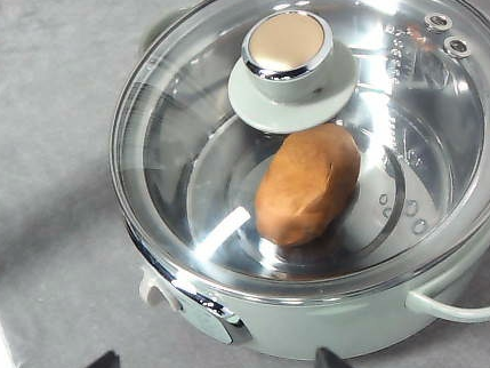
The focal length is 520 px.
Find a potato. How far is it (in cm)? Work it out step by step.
Pixel: (311, 178)
Edges: (277, 243), (339, 126)
Apparent span = sqrt((339 - 277)**2 + (243 - 126)**2) = 132 px
Actual span ~ 9.0 cm
Distance from the camera = focal length * actual span / apparent span = 520 * 9.0 / 132 = 35.5 cm
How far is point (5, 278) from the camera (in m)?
0.477
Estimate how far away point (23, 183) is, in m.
0.520
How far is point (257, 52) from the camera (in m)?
0.262
